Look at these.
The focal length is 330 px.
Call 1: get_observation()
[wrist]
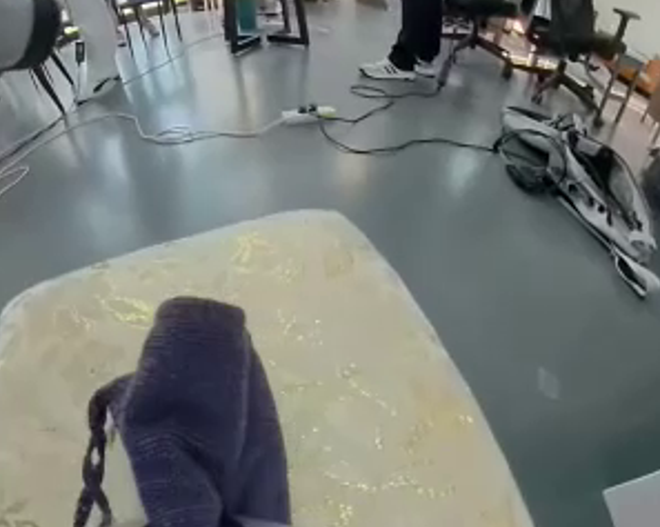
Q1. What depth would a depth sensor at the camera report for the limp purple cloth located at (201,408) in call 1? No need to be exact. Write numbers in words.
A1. Eighty-two millimetres

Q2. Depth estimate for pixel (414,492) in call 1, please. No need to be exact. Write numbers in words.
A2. One hundred fourteen millimetres

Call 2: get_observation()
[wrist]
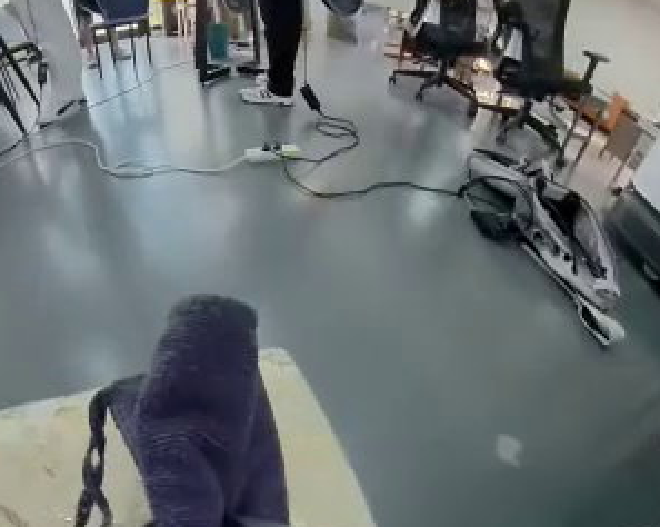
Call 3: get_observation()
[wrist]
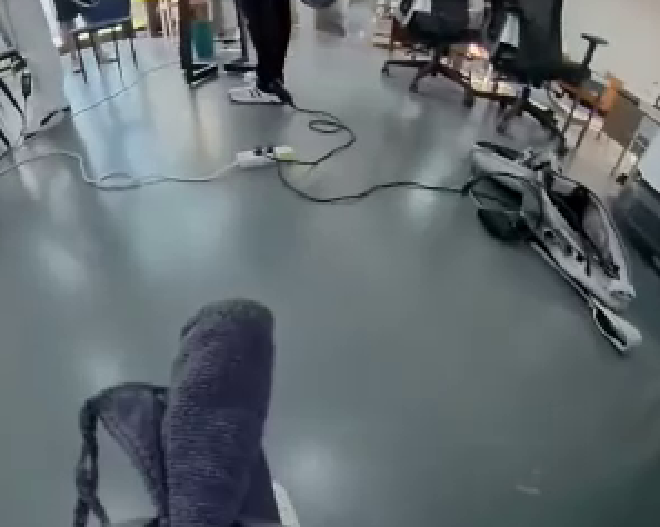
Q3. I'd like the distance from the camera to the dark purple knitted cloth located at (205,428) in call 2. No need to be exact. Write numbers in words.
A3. Eighty millimetres

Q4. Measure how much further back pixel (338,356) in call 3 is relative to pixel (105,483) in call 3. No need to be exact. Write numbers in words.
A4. Three hundred millimetres

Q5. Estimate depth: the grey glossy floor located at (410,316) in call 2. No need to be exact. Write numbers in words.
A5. Eight hundred nine millimetres

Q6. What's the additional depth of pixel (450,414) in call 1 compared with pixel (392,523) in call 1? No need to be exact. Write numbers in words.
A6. Thirty-seven millimetres

